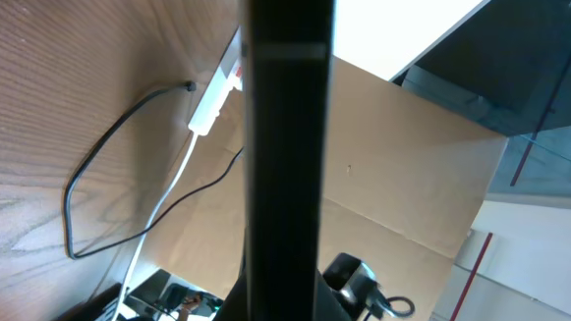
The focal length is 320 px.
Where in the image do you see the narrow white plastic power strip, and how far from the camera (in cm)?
(213, 96), 54.2 cm

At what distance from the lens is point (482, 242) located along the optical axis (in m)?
2.780

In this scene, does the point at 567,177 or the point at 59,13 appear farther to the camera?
the point at 567,177

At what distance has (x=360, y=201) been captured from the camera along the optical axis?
956 mm

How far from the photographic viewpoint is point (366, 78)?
0.972 m

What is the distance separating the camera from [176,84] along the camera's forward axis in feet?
1.392

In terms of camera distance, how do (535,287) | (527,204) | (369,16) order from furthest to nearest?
(535,287)
(527,204)
(369,16)

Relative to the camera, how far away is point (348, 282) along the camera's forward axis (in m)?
0.300

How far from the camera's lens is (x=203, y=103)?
1.776ft

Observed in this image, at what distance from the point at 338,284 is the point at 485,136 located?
881mm

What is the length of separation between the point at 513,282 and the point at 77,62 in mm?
3268

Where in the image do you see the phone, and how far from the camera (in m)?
[288, 135], 0.048 m

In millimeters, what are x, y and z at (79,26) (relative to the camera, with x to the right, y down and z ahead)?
(-146, -94, 222)

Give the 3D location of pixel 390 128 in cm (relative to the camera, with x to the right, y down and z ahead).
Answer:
(31.5, -9.7, 96.3)

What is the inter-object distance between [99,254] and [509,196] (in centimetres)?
223.8

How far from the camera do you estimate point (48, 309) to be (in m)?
0.375

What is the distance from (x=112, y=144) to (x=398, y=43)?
69.8cm

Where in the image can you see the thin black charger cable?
(68, 214)

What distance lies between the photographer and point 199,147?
2.222 ft

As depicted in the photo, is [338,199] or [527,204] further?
[527,204]
